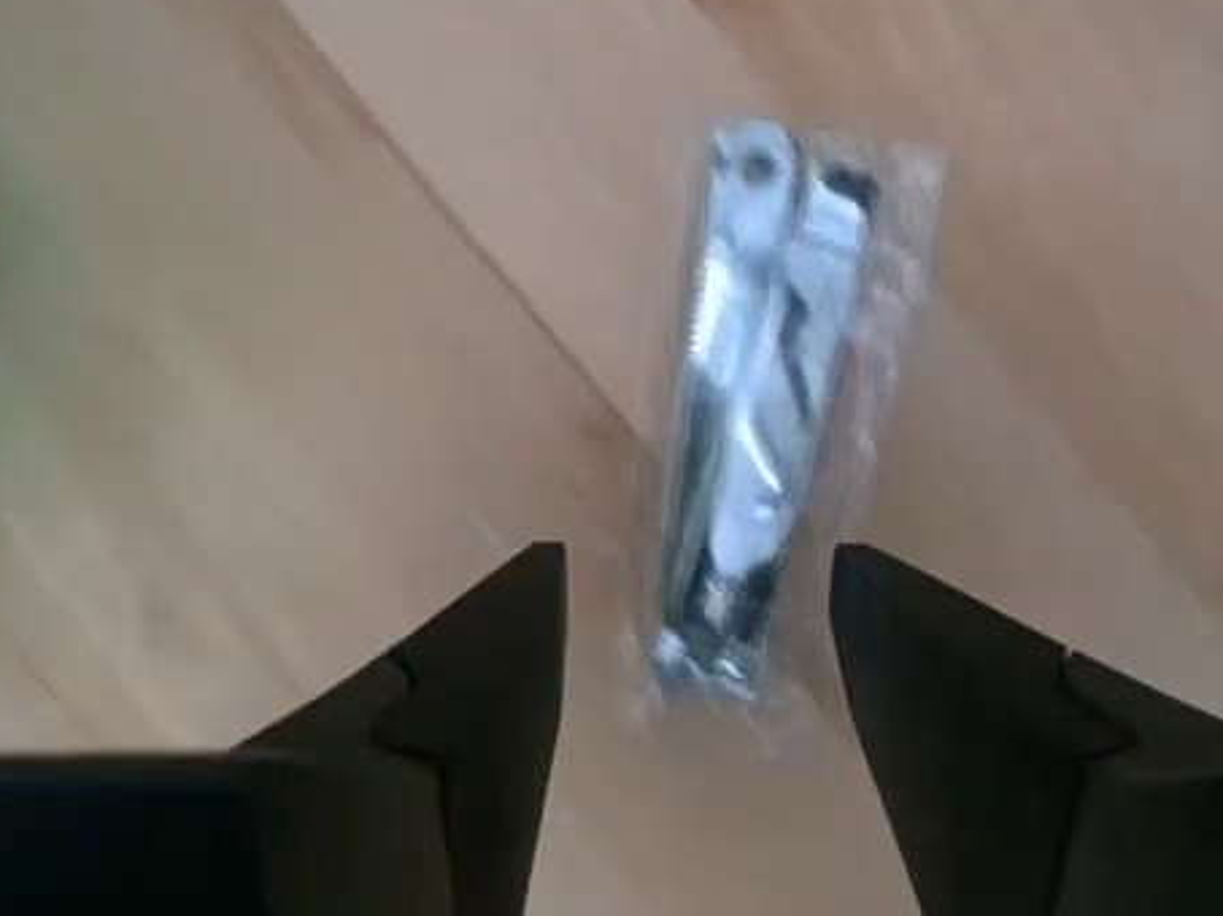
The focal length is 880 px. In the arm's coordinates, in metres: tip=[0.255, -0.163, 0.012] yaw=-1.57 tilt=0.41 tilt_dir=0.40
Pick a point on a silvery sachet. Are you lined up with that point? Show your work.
Silvery sachet: pixel (768, 374)
Where the gripper would land: (714, 578)
Gap right in the picture ≈ 0.008 m
Gap up in the picture ≈ 0.029 m
Picture right, in the arm's axes = (cos(yaw), sin(yaw)) = (cos(-1.57), sin(-1.57)) = (0.001, -1.000)
Picture up, in the arm's axes = (-sin(yaw), cos(yaw)) = (1.000, 0.001)
Move = gap right · picture right + gap up · picture up = 0.008 · (0.001, -1.000) + 0.029 · (1.000, 0.001) = (0.029, -0.008) m
Target = tip + move = (0.255, -0.163) + (0.029, -0.008) = (0.284, -0.171) m
Length of the move = √(0.029² + (-0.008)²) = 0.030 m
Lined up (within 0.02 m)? 0.030 ≥ 0.02, so no
